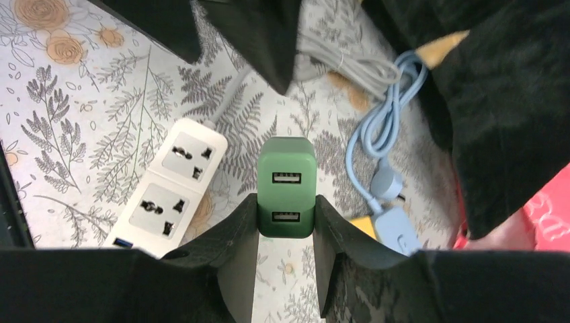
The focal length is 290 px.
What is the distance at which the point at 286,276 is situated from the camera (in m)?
0.28

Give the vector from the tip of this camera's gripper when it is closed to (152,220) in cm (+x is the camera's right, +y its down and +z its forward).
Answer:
(-10.3, 2.4, 7.2)

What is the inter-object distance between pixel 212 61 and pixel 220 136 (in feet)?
0.32

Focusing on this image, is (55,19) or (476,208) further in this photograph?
(476,208)

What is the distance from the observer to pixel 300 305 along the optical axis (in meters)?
0.28

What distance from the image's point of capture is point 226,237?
0.09 meters

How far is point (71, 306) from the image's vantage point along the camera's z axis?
3.0 cm

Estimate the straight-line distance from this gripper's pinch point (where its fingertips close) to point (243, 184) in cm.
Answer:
14.4

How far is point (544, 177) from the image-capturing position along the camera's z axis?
10.93 inches

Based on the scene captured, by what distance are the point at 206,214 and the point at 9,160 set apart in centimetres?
15.5

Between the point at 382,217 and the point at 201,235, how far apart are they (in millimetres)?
252

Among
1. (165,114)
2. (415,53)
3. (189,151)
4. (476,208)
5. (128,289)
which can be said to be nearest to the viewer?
(128,289)

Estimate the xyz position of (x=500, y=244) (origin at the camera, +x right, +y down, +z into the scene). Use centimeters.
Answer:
(26.0, 9.7, 35.2)

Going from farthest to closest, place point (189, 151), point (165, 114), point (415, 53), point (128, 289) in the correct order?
point (415, 53) → point (165, 114) → point (189, 151) → point (128, 289)

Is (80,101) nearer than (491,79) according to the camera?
Yes

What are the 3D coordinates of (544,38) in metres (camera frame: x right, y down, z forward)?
(0.230, -0.113, 0.258)

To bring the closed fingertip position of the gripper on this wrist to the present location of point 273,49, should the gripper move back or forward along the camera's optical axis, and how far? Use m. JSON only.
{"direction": "back", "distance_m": 0.023}

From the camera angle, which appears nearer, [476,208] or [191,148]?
[191,148]

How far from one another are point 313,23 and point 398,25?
10.3cm

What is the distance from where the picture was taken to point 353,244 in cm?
8.3

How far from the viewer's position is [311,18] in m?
0.37

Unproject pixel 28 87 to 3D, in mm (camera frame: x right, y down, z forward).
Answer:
(-214, -64, 237)

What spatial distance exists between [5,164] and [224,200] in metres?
0.17

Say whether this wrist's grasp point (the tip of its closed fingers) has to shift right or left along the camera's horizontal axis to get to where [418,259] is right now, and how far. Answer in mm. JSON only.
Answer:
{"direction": "right", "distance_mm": 16}

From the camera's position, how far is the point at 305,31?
32.3 cm

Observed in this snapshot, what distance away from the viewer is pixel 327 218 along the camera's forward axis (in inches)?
4.19

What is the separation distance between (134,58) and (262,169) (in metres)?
0.23
